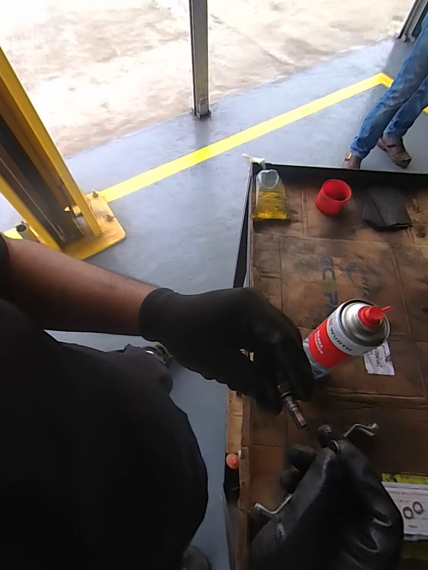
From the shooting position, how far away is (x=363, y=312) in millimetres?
349

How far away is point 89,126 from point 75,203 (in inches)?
34.48

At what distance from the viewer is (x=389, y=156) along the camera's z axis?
215.4cm

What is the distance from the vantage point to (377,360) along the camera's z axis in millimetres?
537

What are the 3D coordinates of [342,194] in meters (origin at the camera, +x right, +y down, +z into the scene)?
(0.305, -0.215, 0.690)

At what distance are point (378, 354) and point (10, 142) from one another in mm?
1425

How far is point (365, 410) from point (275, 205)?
46.2 centimetres

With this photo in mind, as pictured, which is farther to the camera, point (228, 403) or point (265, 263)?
point (228, 403)

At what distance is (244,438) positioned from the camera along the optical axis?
0.423m

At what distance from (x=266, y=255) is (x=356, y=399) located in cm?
32.1

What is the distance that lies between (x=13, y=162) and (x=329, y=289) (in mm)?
1338

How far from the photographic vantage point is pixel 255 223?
26.49 inches

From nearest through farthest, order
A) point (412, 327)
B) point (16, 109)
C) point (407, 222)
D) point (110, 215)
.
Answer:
point (412, 327) < point (407, 222) < point (16, 109) < point (110, 215)

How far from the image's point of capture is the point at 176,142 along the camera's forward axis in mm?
2034

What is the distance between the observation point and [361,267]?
62.8 cm

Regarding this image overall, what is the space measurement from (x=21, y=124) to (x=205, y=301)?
4.081 ft

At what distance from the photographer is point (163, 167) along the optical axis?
1.919m

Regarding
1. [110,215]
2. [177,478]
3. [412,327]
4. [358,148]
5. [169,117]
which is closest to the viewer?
[177,478]

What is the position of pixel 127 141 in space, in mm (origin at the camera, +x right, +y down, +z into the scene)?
(-596, -995, 2008)

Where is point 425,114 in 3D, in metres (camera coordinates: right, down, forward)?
(1.554, -1.254, 2.133)

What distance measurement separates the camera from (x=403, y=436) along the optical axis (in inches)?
18.98

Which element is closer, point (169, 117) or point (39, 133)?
point (39, 133)

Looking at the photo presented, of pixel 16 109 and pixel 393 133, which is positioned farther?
pixel 393 133
